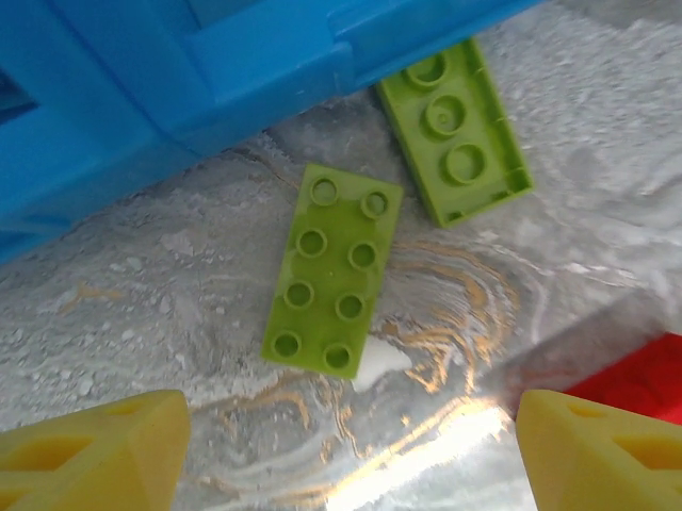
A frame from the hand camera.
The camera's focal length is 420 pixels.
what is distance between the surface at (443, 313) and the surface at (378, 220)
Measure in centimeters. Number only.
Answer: 4.0
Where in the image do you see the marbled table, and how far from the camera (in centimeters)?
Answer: (161, 320), 13.8 cm
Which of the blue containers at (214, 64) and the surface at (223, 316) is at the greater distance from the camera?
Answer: surface at (223, 316)
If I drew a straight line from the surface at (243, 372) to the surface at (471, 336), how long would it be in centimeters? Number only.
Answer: 7.9
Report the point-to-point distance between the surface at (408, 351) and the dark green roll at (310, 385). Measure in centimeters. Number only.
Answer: not found
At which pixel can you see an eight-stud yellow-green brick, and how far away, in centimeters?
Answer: (333, 272), 13.1 cm
